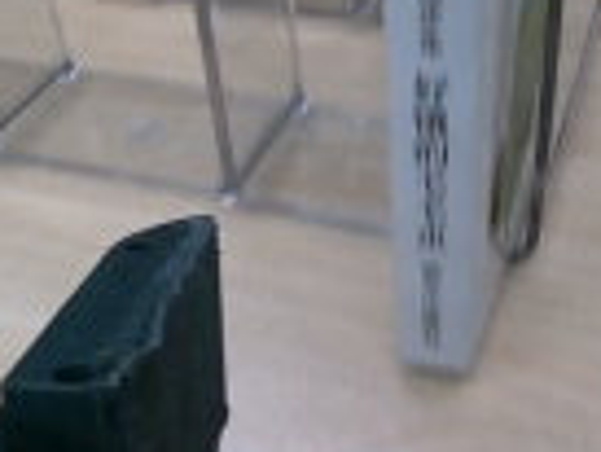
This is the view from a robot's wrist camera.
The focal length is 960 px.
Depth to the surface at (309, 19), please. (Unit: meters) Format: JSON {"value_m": 0.331}
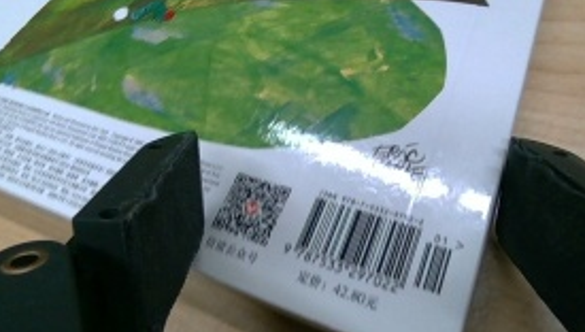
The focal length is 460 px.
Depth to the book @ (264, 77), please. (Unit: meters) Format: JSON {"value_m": 0.117}
